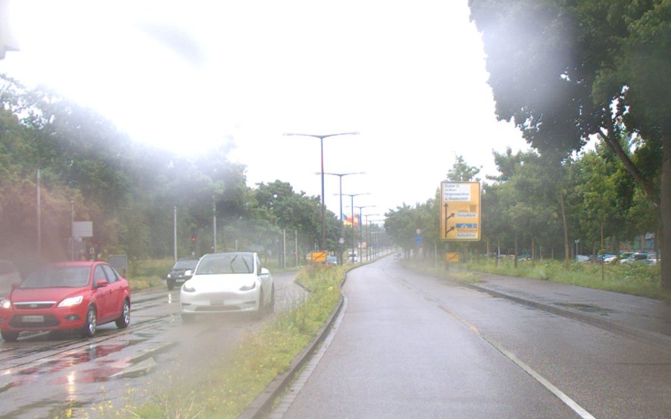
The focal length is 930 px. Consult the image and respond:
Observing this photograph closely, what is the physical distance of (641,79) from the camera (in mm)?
21619

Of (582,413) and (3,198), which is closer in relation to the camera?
(582,413)

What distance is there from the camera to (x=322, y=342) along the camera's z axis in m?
15.5

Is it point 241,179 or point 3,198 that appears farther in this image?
point 3,198

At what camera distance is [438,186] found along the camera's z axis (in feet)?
228

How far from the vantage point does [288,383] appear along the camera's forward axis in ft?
33.7

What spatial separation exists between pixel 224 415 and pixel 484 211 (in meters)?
64.4

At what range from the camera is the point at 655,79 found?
21.9 meters

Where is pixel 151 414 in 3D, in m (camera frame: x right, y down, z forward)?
(-1.58, 1.68, 8.10)

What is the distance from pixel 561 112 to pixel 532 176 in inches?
822

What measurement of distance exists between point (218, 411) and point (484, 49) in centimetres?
2365

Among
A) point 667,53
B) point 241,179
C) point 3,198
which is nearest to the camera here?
point 667,53

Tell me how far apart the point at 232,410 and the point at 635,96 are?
56.8ft

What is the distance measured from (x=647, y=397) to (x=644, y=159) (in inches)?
936

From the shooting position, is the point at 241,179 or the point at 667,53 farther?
the point at 241,179

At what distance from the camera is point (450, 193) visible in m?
69.4

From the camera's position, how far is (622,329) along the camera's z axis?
19.0m

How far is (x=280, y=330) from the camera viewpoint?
1556cm

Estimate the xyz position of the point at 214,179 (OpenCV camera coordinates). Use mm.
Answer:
(-8646, -2053, 67987)

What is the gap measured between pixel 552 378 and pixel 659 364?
9.23 ft

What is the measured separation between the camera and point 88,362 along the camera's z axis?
3337mm

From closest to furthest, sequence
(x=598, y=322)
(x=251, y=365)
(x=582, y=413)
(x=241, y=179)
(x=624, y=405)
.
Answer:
(x=582, y=413), (x=624, y=405), (x=251, y=365), (x=598, y=322), (x=241, y=179)

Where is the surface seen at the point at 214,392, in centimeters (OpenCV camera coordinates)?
(-118, 170, 914)
